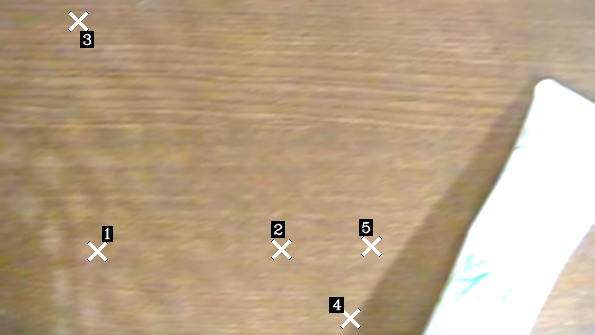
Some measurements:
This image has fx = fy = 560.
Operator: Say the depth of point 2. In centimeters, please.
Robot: roughly 35.1 centimetres
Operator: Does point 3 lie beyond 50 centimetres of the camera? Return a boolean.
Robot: false
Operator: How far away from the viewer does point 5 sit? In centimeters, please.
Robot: roughly 35.0 centimetres
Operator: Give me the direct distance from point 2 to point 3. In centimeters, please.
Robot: roughly 19.6 centimetres
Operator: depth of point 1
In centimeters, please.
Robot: roughly 35.3 centimetres
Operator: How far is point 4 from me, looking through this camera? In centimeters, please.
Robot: roughly 34.5 centimetres
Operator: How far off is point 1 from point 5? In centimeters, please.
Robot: roughly 17.3 centimetres
